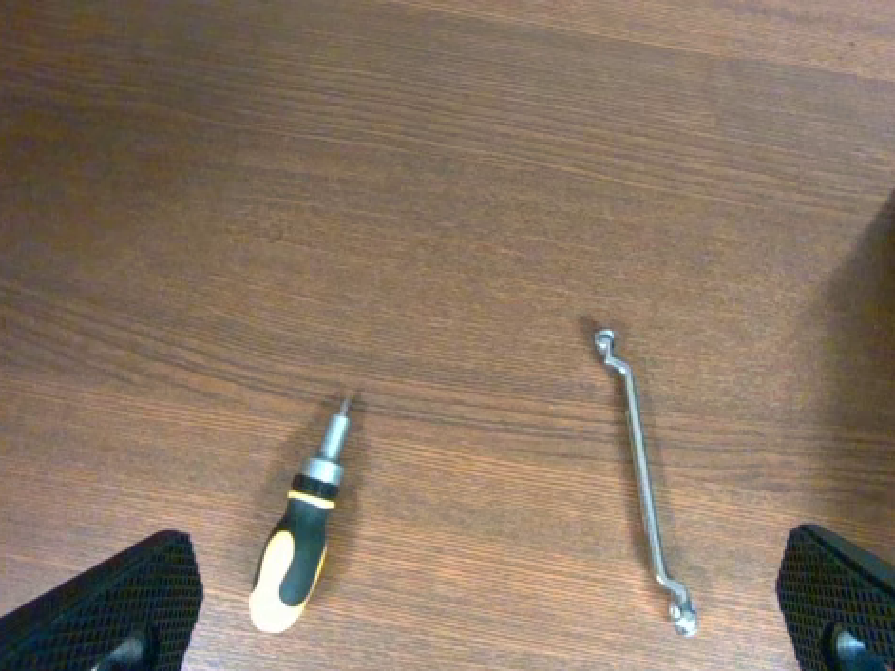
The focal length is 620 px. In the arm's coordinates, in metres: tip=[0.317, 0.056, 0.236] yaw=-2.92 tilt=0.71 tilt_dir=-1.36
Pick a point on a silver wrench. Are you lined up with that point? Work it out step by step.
Silver wrench: at (685, 616)
Where the gripper would land if lowered straight down: (487, 518)
Offset right in the image ≈ 0.100 m
Offset up in the image ≈ -0.047 m
Image right, in the arm's axes = (cos(yaw), sin(yaw)) = (cos(-2.92), sin(-2.92)) = (-0.976, -0.220)
Image up, in the arm's axes = (-sin(yaw), cos(yaw)) = (0.220, -0.976)
Move = offset right * image right + offset up * image up = 0.100 * (-0.976, -0.220) + (-0.047) * (0.220, -0.976) = (-0.108, 0.024) m
Goal = tip + move = (0.317, 0.056) + (-0.108, 0.024) = (0.209, 0.080) m
Distance to move = sqrt((-0.108)^2 + 0.024^2) = 0.111 m
Lined up (within 0.02 m)? 0.111 >= 0.02, so no
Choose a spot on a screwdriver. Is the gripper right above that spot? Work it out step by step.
Screwdriver: at (295, 548)
Where the gripper would land if lowered straight down: (487, 518)
Offset right in the image ≈ -0.093 m
Offset up in the image ≈ -0.014 m
Image right, in the arm's axes = (cos(yaw), sin(yaw)) = (cos(-2.92), sin(-2.92)) = (-0.976, -0.220)
Image up, in the arm's axes = (-sin(yaw), cos(yaw)) = (0.220, -0.976)
Move = offset right * image right + offset up * image up = -0.093 * (-0.976, -0.220) + (-0.014) * (0.220, -0.976) = (0.088, 0.034) m
Goal = tip + move = (0.317, 0.056) + (0.088, 0.034) = (0.405, 0.090) m
Distance to move = sqrt(0.088^2 + 0.034^2) = 0.094 m
Lined up (within 0.02 m)? 0.094 >= 0.02, so no
